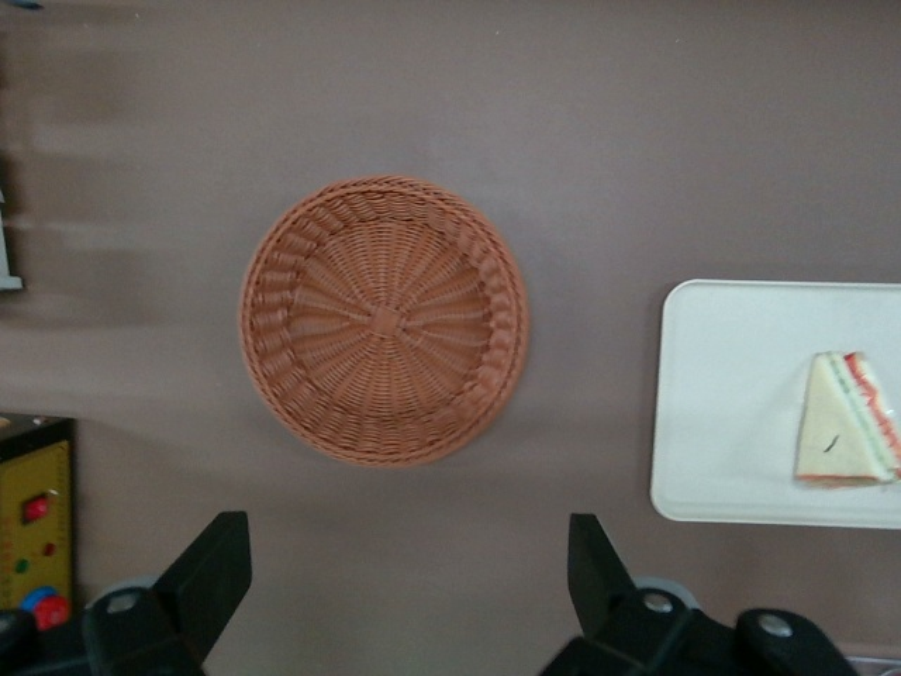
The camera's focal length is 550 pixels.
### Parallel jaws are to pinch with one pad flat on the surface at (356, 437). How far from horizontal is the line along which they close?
About 43 degrees

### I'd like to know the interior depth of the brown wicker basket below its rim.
About 43 millimetres

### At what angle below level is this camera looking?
About 84 degrees

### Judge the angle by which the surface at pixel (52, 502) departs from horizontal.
About 90 degrees

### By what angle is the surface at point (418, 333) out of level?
About 1 degree

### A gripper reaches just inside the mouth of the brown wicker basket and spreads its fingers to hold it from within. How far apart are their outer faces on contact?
About 276 millimetres

